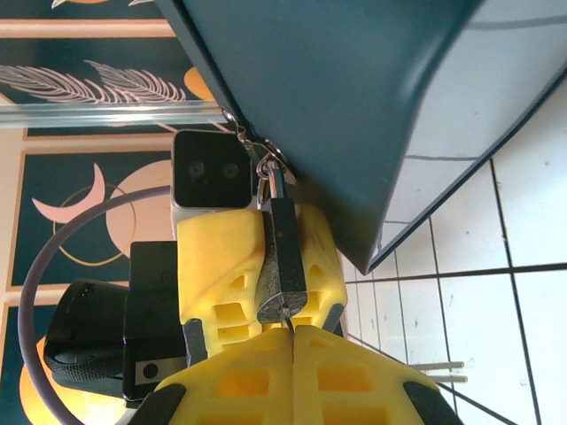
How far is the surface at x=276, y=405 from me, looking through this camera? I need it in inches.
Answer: That's 2.3 inches.
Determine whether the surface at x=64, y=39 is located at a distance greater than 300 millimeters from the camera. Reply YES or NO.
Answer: YES
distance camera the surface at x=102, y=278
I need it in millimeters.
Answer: Roughly 760 millimeters.
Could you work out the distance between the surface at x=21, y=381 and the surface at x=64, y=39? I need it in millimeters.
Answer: About 675 millimeters.
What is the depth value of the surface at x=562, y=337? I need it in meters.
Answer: Roughly 0.188 meters from the viewpoint.
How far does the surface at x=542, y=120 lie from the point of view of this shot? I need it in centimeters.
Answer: 19.5 centimeters, roughly.
